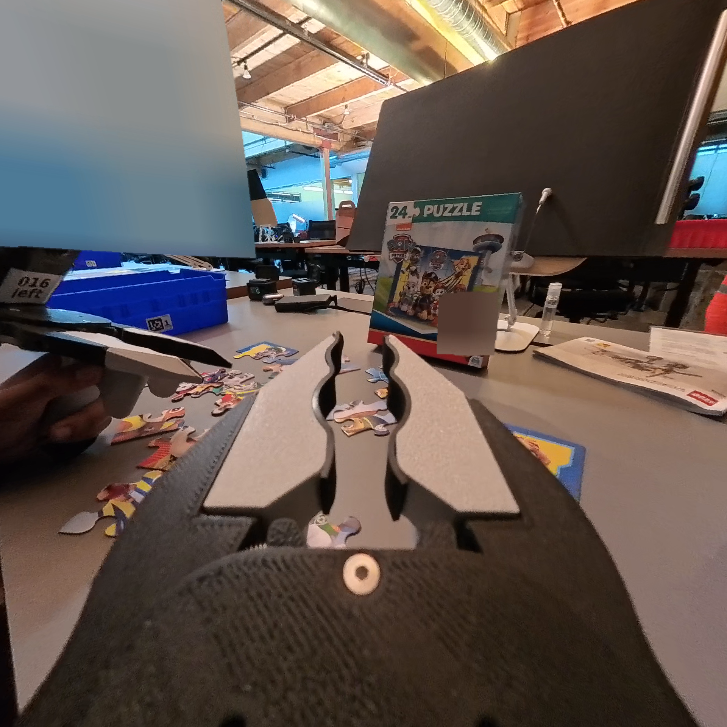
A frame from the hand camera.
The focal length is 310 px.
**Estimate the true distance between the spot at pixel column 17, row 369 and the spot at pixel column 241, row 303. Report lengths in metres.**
0.451 m

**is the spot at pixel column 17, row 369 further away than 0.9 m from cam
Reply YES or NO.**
NO

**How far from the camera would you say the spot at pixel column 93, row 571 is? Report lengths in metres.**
0.178 m

